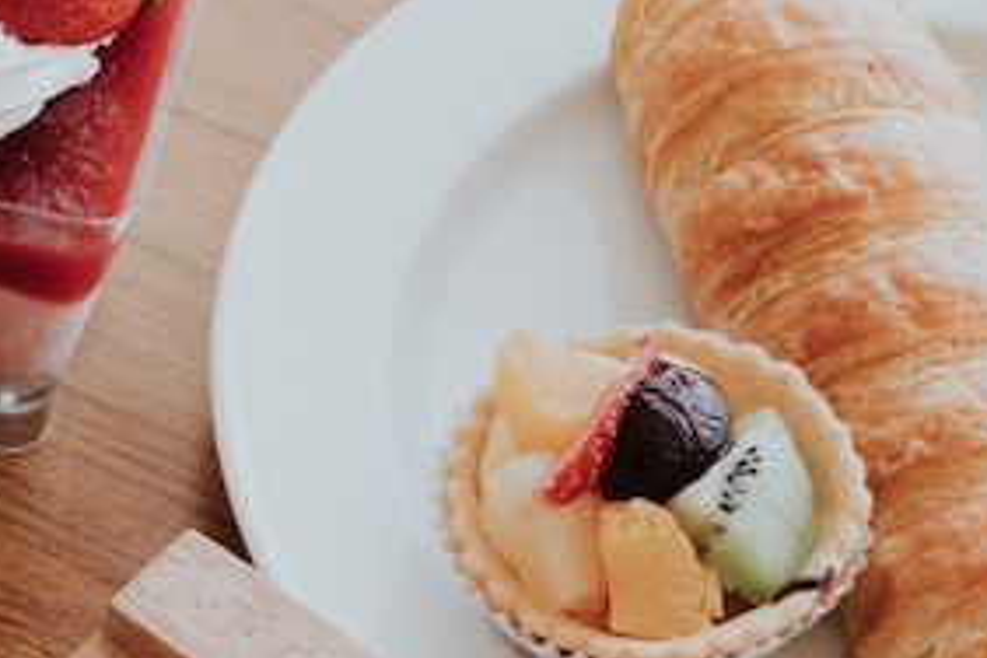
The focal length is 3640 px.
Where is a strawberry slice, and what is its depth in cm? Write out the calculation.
Pixel: (600, 432)
Endpoints: (554, 502), (652, 341)
Span in the image = √((652 - 554)² + (502 - 341)²) = 188 px
True span ≈ 2.7 cm
Distance = focal length × true span / span in the image = 3640 × 2.7 / 188 = 52.3 cm
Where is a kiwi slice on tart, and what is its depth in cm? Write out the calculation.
Pixel: (754, 509)
Endpoints: (750, 600), (761, 407)
Span in the image = √((761 - 750)² + (600 - 407)²) = 193 px
True span ≈ 2.7 cm
Distance = focal length × true span / span in the image = 3640 × 2.7 / 193 = 50.9 cm
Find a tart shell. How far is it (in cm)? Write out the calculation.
Pixel: (722, 638)
Endpoints: (488, 614), (859, 460)
Span in the image = √((859 - 488)² + (614 - 460)²) = 402 px
True span ≈ 5.7 cm
Distance = focal length × true span / span in the image = 3640 × 5.7 / 402 = 51.6 cm
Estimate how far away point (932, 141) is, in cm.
55.5
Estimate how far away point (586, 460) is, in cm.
51.3
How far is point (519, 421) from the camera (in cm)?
52.4
